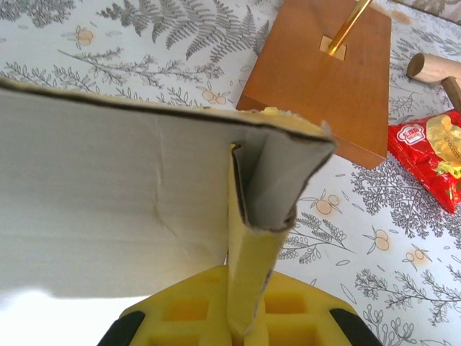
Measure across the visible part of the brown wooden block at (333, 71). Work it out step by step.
Actual size ≈ 11.7 cm
Edges: (266, 41), (387, 96)
Size in the image = √((387 - 266)² + (96 - 41)²) = 133 px
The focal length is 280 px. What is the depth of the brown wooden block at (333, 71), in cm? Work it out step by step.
Distance = focal length · actual size / size in the image = 280 · 11.7 / 133 = 24.6 cm
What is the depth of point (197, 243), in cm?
9.8
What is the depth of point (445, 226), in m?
0.22
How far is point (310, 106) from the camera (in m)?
0.22
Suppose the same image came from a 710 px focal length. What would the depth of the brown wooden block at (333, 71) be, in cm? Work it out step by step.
Distance = focal length · actual size / size in the image = 710 · 11.7 / 133 = 62.5 cm
